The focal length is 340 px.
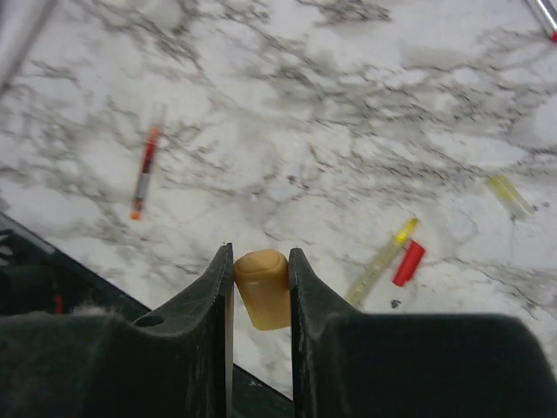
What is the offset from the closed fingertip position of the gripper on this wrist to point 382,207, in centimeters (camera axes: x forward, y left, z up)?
(16.3, -9.8, 2.3)

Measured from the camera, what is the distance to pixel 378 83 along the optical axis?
0.311 m

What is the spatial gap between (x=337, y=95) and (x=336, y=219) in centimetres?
11.8

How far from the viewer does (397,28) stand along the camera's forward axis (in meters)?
0.304

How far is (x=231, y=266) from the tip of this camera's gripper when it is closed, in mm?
31

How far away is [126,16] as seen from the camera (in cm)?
41.4

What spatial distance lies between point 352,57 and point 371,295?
22.4 cm

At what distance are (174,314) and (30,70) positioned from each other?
56.6 centimetres

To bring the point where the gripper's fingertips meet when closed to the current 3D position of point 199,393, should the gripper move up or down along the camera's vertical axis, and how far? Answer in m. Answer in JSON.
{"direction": "down", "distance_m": 0.019}

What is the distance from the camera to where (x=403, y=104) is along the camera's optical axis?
11.94 inches

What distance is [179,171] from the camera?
39.0 centimetres

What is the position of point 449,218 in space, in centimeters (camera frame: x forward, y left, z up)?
(29.2, -14.5, -0.6)

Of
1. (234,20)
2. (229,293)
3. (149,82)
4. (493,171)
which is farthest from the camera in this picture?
(149,82)

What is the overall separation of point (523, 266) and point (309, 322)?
0.279 meters

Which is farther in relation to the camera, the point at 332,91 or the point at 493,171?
the point at 332,91

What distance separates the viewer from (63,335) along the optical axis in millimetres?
34

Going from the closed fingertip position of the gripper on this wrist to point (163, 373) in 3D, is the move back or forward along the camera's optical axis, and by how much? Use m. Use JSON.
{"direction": "back", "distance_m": 0.095}

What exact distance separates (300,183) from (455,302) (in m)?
0.175

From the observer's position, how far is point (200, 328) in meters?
0.073

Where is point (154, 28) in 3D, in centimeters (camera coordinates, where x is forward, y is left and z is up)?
(40.0, 15.0, 21.7)

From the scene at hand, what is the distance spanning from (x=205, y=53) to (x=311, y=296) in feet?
1.175

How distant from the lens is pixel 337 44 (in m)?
0.323

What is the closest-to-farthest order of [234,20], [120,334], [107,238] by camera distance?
[120,334]
[234,20]
[107,238]

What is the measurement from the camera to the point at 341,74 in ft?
1.058

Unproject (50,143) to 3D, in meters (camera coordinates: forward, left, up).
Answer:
(0.467, 0.320, 0.095)

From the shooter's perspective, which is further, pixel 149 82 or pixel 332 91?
pixel 149 82

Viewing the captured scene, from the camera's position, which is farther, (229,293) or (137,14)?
(137,14)
